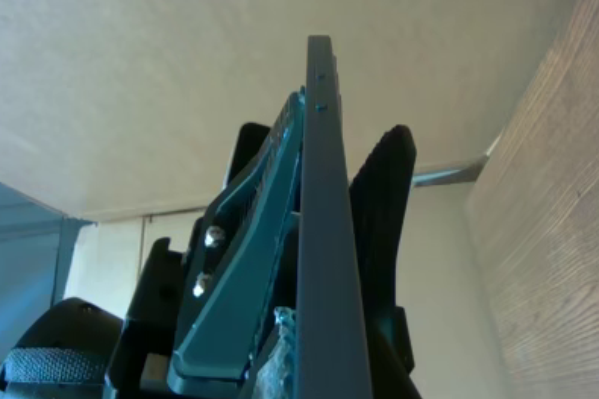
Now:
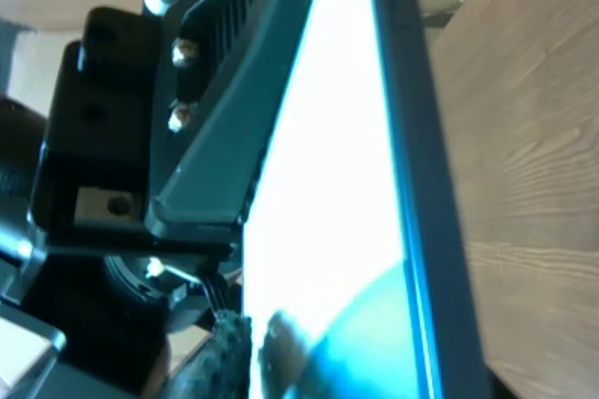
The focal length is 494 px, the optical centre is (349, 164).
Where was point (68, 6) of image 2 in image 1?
[126, 200]
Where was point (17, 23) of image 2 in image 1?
[81, 219]
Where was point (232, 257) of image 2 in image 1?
moved
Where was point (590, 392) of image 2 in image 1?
out of view
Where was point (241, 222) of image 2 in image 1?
moved
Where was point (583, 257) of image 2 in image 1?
out of view
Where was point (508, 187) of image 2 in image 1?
[571, 338]
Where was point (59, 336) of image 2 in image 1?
out of view
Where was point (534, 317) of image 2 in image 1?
out of view
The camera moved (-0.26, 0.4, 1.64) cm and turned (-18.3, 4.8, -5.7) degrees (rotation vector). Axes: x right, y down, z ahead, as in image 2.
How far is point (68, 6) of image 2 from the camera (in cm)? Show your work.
Same point in image 1: (126, 200)
Lens distortion: small
Without the rotation = (126, 200) rotated by (18.3, -4.8, 5.7) degrees = (70, 11)
Disparity in y = 11 - 6 = 5 px, too small to triangulate
Depth by eye ≈ 80.6 cm
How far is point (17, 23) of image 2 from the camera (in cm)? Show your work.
Same point in image 1: (81, 219)
Lens distortion: small
Without the rotation = (81, 219) rotated by (18.3, -4.8, 5.7) degrees = (20, 27)
Disparity in y = 27 - 23 = 4 px, too small to triangulate
Depth by eye ≈ 86.4 cm
